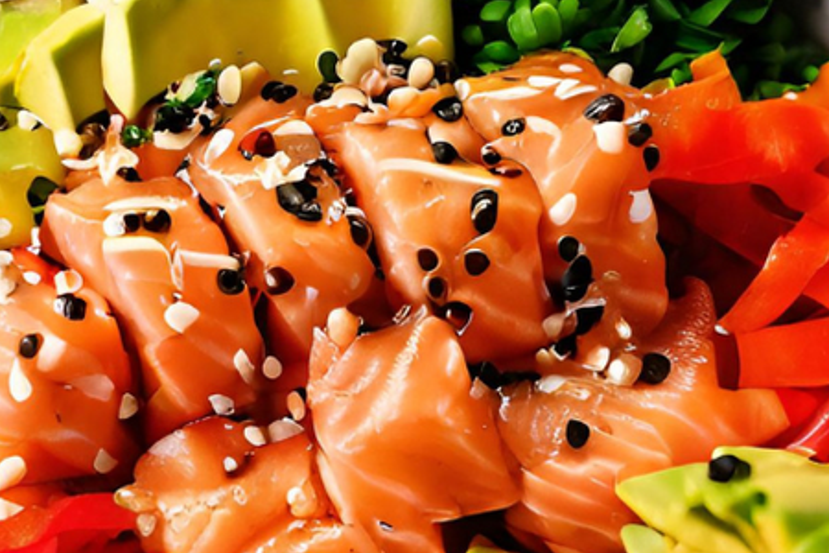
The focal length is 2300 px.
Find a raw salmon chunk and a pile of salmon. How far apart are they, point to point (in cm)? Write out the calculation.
Raw salmon chunk: at (621, 435), depth ≈ 27.3 cm
Pile of salmon: at (330, 341), depth ≈ 28.1 cm
Difference across the image ≈ 3.6 cm
Depth difference = 28.1 - 27.3 = 0.8 cm
Distance = √(difference across the image² + depth difference²) = √(3.6² + 0.8²) = 3.7 cm
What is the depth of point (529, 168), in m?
0.284
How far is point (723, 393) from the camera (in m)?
0.274
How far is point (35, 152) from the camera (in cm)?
30.0
